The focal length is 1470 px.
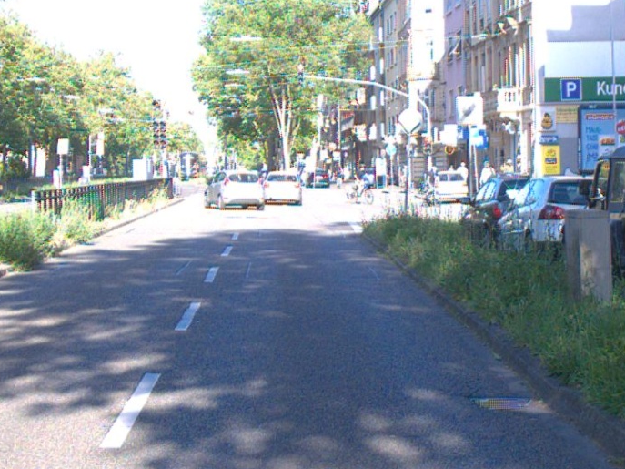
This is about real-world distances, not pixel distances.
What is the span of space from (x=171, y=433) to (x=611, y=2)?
4907 centimetres

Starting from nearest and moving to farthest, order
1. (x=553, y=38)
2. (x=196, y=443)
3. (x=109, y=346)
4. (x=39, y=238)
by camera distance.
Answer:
(x=196, y=443)
(x=109, y=346)
(x=39, y=238)
(x=553, y=38)

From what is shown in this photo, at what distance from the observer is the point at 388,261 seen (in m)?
25.7

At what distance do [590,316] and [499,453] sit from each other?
10.8 ft

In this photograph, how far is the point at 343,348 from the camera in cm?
1324

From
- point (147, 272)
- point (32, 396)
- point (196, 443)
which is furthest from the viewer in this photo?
point (147, 272)

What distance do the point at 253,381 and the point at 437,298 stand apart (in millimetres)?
7747

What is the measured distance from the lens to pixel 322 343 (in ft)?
44.5

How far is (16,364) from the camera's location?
11.7m

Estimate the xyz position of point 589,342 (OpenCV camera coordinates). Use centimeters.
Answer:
(200, 74, 1061)

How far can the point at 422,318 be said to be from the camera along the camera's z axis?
1601 centimetres

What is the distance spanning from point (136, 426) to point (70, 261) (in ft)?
51.1

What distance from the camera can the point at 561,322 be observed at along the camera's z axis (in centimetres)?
1198

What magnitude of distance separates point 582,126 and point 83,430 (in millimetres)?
57766

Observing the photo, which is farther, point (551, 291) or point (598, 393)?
point (551, 291)

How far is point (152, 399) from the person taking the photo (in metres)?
10.1

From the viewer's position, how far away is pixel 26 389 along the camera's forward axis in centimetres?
1042

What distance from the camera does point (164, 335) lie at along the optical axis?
14110mm

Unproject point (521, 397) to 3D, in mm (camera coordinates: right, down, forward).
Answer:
(1536, 1142, 10837)

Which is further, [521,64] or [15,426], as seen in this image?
[521,64]

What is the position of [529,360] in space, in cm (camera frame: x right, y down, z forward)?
(175, 96, 1186)

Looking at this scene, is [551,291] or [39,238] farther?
[39,238]

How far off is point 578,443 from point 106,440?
2755 mm
